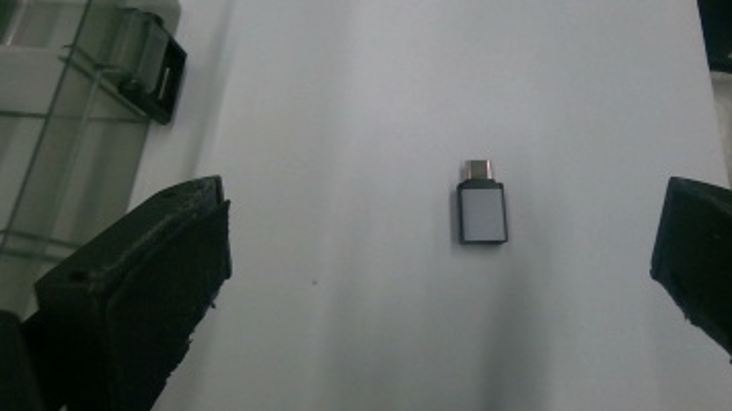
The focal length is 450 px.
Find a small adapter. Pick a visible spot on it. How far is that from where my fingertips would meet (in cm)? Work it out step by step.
Where the fingertips would meet: at (439, 194), depth ~ 11.4 cm
Small adapter: at (478, 190), depth ~ 13.8 cm
Forward = object depth - fingertip depth = 13.8 - 11.4 = 2.4 cm
Right of the fingertips ~ 1.4 cm
Down from the fingertips ~ 0.0 cm
Straight-line distance = sqrt(forward**2 + right**2 + down**2) = sqrt(2.4**2 + 1.4**2 + 0.0**2) = 2.8 cm
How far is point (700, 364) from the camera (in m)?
0.129
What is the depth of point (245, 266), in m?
0.139
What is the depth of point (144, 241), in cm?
6.2
